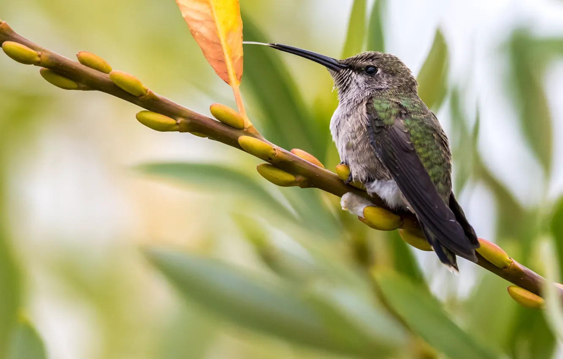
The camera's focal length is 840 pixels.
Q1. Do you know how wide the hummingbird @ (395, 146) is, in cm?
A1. 3.0 cm.

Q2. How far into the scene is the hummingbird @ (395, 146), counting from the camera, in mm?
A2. 228 mm.

